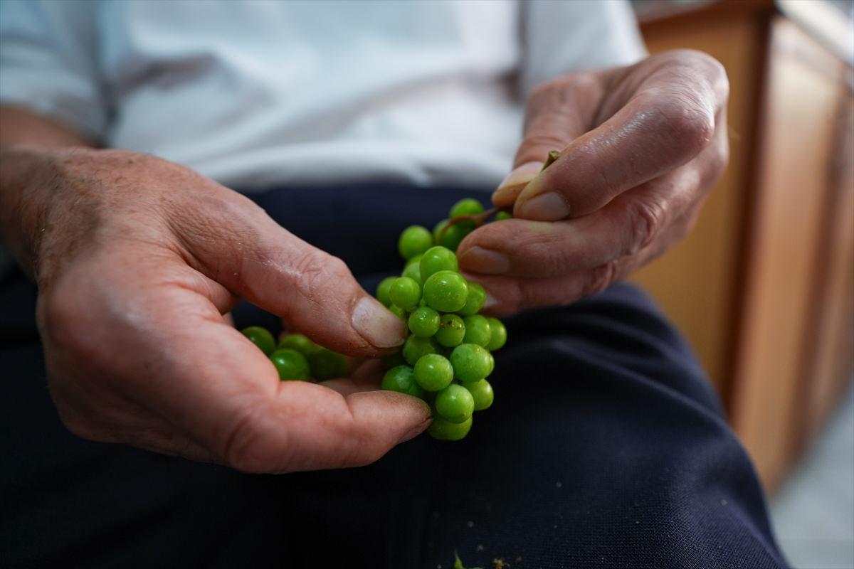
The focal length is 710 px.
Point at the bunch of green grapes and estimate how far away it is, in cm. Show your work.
Position in the image: (441, 325)
Edges: (450, 439), (452, 208)
Apparent span = sqrt((452 - 450)^2 + (439 - 208)^2) = 231 px
Real span ≈ 9.0 cm
Distance = focal length * real span / apparent span = 710 * 9.0 / 231 = 27.7 cm
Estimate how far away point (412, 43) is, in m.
0.401
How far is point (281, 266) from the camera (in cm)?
26.2
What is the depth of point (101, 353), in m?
0.219
